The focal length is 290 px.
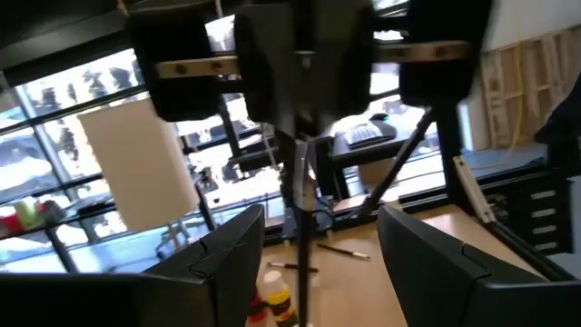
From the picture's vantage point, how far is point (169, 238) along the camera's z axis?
323.8 centimetres

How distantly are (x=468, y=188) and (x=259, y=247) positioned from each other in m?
0.649

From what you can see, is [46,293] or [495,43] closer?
[46,293]

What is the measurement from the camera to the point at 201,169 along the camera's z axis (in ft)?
7.658

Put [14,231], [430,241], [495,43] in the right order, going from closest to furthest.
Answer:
[430,241], [14,231], [495,43]

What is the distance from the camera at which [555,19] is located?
2.731m

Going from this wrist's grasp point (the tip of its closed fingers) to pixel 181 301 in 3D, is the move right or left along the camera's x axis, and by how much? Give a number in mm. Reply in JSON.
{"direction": "left", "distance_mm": 27}

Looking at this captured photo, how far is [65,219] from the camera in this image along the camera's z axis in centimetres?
205.6

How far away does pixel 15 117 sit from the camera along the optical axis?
3.340 metres

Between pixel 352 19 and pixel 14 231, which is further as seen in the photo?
pixel 14 231

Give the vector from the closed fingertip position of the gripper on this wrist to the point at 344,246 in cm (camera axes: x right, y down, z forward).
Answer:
(10.2, 15.6, 53.1)

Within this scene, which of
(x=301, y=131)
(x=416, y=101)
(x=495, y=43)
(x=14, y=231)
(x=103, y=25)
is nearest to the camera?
(x=301, y=131)

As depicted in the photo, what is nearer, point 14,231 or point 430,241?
point 430,241

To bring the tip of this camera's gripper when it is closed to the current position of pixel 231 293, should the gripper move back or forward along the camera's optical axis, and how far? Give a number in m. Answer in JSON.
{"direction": "back", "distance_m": 0.041}

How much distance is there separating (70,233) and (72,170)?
0.799m

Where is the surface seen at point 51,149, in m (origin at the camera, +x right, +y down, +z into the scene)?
(-2.859, -0.200, 3.432)

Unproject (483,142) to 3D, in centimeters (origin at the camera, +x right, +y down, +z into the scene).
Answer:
(203.0, -25.8, 311.0)

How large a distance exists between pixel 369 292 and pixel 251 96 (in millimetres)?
439

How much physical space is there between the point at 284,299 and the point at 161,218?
312 millimetres

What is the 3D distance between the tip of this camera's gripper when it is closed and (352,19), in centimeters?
9.3

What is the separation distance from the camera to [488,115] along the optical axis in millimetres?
3034

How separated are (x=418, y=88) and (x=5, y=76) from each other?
4.540m

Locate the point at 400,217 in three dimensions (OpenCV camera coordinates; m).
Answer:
(0.034, 0.016, 0.093)

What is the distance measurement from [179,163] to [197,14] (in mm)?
493

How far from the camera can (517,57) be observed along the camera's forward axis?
2872mm

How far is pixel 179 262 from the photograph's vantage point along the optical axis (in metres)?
0.063

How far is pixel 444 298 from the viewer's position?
0.220 ft
